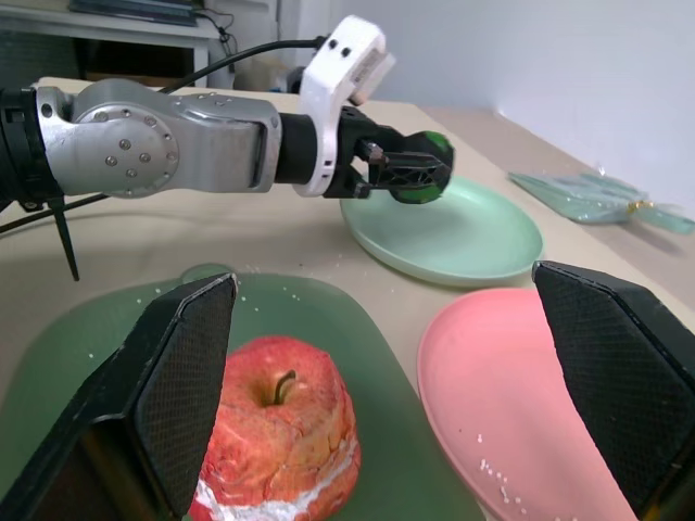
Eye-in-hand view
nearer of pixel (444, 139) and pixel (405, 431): pixel (405, 431)
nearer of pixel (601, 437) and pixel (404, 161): pixel (601, 437)
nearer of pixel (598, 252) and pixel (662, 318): pixel (662, 318)
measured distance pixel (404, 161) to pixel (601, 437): 256 millimeters
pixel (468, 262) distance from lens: 379 millimeters
